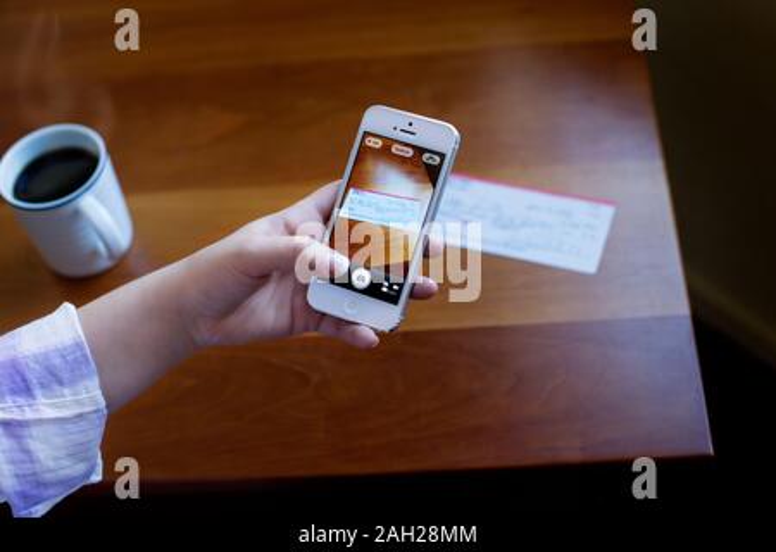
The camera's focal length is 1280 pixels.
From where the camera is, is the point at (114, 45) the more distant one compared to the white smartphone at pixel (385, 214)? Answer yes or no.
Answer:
yes
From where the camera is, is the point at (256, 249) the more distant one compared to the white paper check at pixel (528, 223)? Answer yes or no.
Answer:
no
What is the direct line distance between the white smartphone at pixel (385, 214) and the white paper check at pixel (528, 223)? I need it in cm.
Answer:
11.9 cm
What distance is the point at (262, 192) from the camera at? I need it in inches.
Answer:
33.3 in
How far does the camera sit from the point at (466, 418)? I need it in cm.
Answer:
75.7 cm
